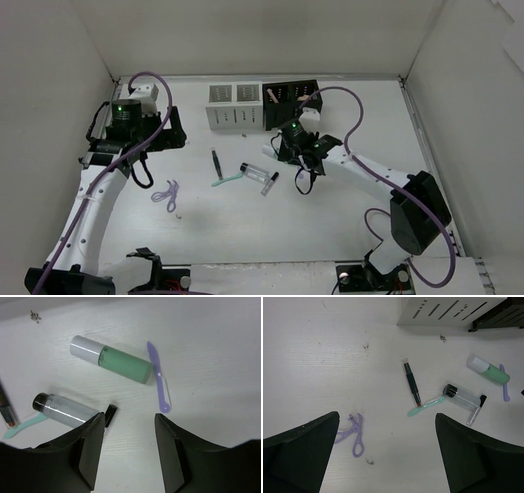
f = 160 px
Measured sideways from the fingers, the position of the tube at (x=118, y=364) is 0.6 in left.
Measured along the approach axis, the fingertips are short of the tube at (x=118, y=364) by 3.4 in.
